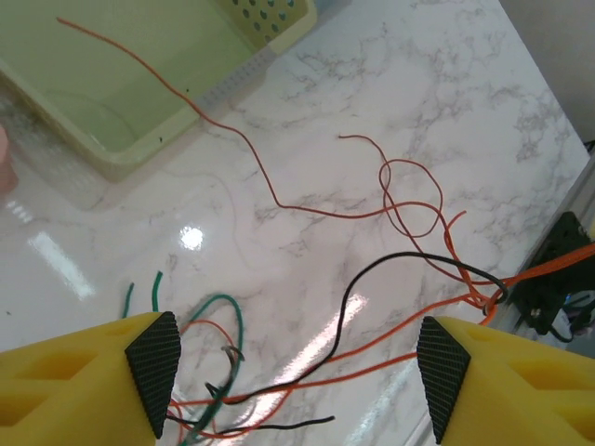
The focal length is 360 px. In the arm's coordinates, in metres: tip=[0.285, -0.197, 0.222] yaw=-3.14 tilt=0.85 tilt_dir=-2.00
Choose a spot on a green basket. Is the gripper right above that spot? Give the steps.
Green basket: pixel (139, 158)
Going straight down, the gripper lands at: (184, 317)
Offset right in the image ~ -0.045 m
Offset up in the image ~ 0.091 m
Image right, in the arm's axes = (cos(yaw), sin(yaw)) = (cos(-3.14), sin(-3.14)) = (-1.000, -0.002)
Image up, in the arm's axes = (-sin(yaw), cos(yaw)) = (0.002, -1.000)
Move = offset right * image right + offset up * image up = -0.045 * (-1.000, -0.002) + 0.091 * (0.002, -1.000) = (0.045, -0.091) m
New position = tip + move = (0.285, -0.197) + (0.045, -0.091) = (0.330, -0.288) m
Distance to move = sqrt(0.045**2 + (-0.091)**2) = 0.102 m
Lined up (within 0.02 m)? 0.102 >= 0.02, so no
